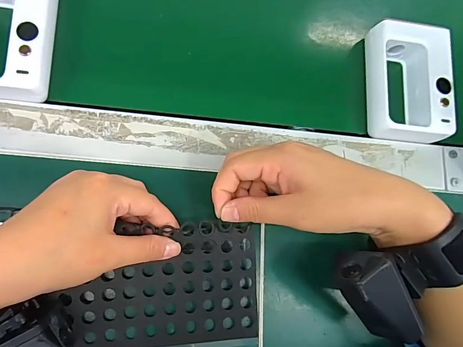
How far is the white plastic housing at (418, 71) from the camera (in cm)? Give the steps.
Endpoints: (410, 22), (410, 142)
True span: about 10.2 cm
Apparent span = 142 - 22 = 120 px
Focal length: about 330 px
Depth = focal length * true span / apparent span = 330 * 10.2 / 120 = 28.0 cm
